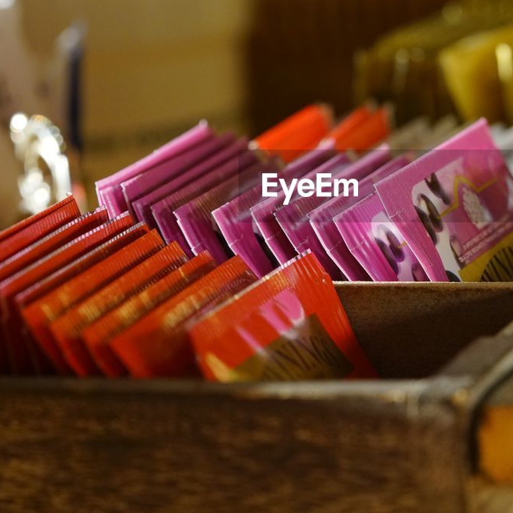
Q: How far is it from the spot at [426, 77] over to the red tea sachet located at [280, 330], in cm?
A: 32.3
Q: Tell me the distance from the viewpoint to the red tea sachet located at [280, 330]. Give it in cm.
A: 63.9
Q: Along the viewing direction, how far away is the purple tea sachet located at [465, 214], in cm?
A: 73.1
Q: depth from camera for the spot at [419, 59]
Give it in cm.
A: 94.4
